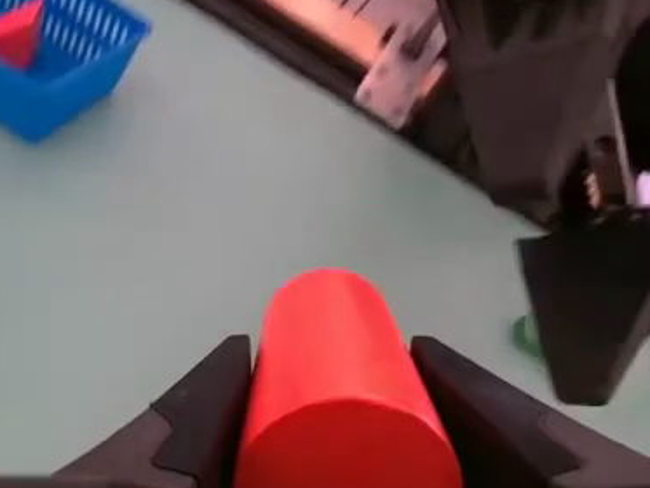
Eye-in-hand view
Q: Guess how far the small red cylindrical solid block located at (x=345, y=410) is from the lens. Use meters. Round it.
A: 0.07m
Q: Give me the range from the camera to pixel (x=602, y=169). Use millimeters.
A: 193mm
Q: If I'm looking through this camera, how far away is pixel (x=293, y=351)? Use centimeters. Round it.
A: 9cm
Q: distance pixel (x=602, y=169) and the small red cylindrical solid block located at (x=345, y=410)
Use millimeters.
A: 158mm
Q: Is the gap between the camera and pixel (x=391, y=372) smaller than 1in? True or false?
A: false
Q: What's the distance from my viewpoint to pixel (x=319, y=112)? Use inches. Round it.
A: 20in
